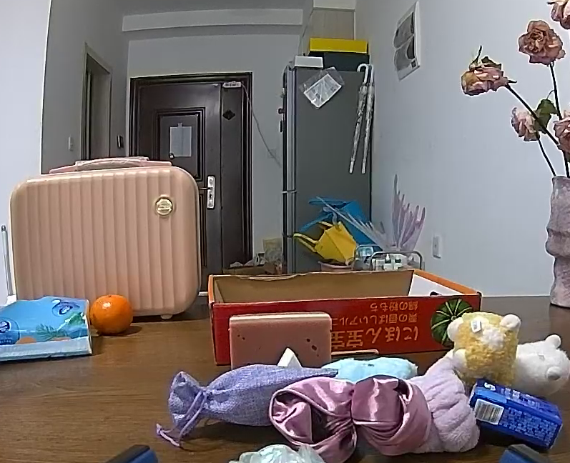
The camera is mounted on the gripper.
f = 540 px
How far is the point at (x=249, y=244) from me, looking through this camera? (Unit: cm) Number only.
513.9

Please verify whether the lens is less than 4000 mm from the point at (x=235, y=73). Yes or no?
no

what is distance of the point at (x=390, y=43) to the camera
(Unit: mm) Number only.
2898

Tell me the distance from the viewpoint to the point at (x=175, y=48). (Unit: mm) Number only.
4861

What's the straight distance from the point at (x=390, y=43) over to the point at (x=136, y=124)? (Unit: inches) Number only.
113.0

